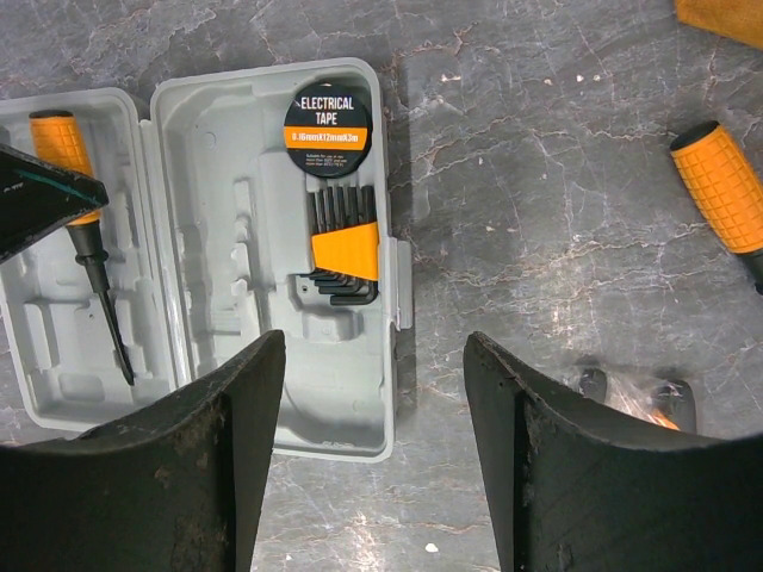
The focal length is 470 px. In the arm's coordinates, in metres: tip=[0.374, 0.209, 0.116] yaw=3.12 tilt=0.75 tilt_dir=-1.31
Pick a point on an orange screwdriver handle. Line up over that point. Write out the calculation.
Orange screwdriver handle: pixel (56, 136)
Where the gripper would land: (422, 289)
Offset right in the picture ≈ -0.173 m
Offset up in the picture ≈ 0.079 m
Picture right, in the arm's axes = (cos(yaw), sin(yaw)) = (cos(3.12), sin(3.12)) = (-1.000, 0.022)
Picture up, in the arm's axes = (-sin(yaw), cos(yaw)) = (-0.022, -1.000)
Move = offset right * picture right + offset up * picture up = -0.173 * (-1.000, 0.022) + 0.079 * (-0.022, -1.000) = (0.171, -0.083) m
Target = tip + move = (0.374, 0.209) + (0.171, -0.083) = (0.545, 0.126) m
Distance to move = sqrt(0.171^2 + (-0.083)^2) = 0.190 m
Lined up before the move (within 0.02 m)? 0.190 >= 0.02, so no
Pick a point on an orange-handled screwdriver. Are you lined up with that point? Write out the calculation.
Orange-handled screwdriver: pixel (717, 172)
Where the gripper would land: (422, 289)
Offset right in the picture ≈ 0.123 m
Offset up in the picture ≈ 0.056 m
Picture right, in the arm's axes = (cos(yaw), sin(yaw)) = (cos(3.12), sin(3.12)) = (-1.000, 0.022)
Picture up, in the arm's axes = (-sin(yaw), cos(yaw)) = (-0.022, -1.000)
Move = offset right * picture right + offset up * picture up = 0.123 * (-1.000, 0.022) + 0.056 * (-0.022, -1.000) = (-0.124, -0.053) m
Target = tip + move = (0.374, 0.209) + (-0.124, -0.053) = (0.250, 0.156) m
Distance to move = sqrt((-0.124)^2 + (-0.053)^2) = 0.135 m
Lined up (within 0.02 m)? 0.135 >= 0.02, so no
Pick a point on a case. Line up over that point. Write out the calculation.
Case: pixel (205, 225)
Where the gripper would land: (422, 289)
Offset right in the picture ≈ -0.125 m
Offset up in the picture ≈ 0.033 m
Picture right, in the arm's axes = (cos(yaw), sin(yaw)) = (cos(3.12), sin(3.12)) = (-1.000, 0.022)
Picture up, in the arm's axes = (-sin(yaw), cos(yaw)) = (-0.022, -1.000)
Move = offset right * picture right + offset up * picture up = -0.125 * (-1.000, 0.022) + 0.033 * (-0.022, -1.000) = (0.124, -0.036) m
Target = tip + move = (0.374, 0.209) + (0.124, -0.036) = (0.498, 0.173) m
Distance to move = sqrt(0.124^2 + (-0.036)^2) = 0.129 m
Lined up before the move (within 0.02 m)? 0.129 >= 0.02, so no
